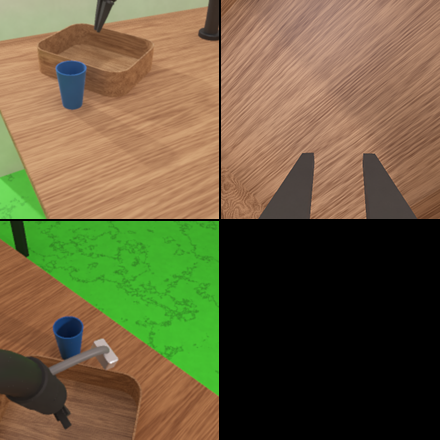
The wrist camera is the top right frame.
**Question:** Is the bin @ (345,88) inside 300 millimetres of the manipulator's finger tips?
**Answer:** Yes.

